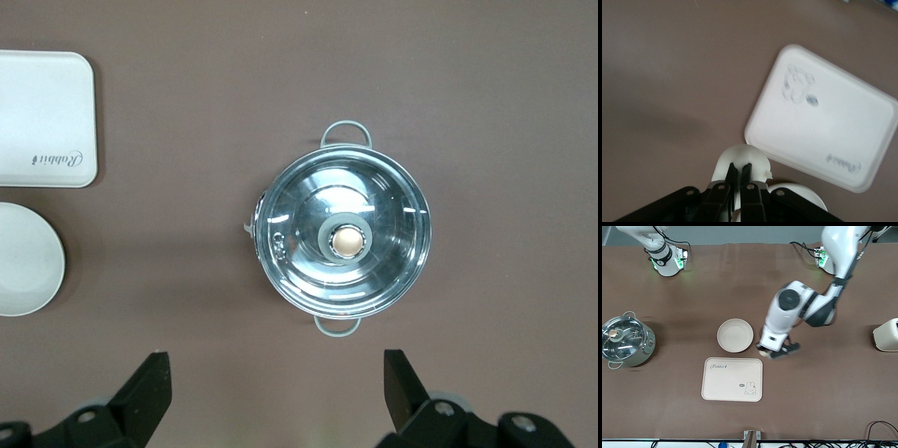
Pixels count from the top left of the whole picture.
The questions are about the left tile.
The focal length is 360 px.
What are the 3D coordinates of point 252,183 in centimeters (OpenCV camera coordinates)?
(-8.3, -7.2, 62.0)

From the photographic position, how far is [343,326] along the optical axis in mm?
640

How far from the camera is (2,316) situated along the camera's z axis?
2.123 feet

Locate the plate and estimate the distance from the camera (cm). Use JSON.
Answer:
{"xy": [24, 262], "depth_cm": 62.9}

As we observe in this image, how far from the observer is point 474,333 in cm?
65.0

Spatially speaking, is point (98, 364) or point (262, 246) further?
point (98, 364)

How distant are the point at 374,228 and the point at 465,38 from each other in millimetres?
348

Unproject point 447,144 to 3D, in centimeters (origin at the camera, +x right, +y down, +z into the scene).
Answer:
(24.7, -13.8, 61.1)

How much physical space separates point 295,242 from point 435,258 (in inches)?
9.94

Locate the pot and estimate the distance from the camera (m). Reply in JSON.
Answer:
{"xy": [342, 237], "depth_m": 0.445}

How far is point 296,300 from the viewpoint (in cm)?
50.4

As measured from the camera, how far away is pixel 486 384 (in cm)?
66.1

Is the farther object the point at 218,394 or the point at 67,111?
the point at 218,394

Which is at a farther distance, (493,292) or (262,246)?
(493,292)

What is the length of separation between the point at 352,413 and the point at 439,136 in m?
0.522

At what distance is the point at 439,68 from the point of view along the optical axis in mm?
597

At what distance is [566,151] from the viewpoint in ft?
2.007

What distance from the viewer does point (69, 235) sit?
24.83 inches

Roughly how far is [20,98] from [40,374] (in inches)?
19.29
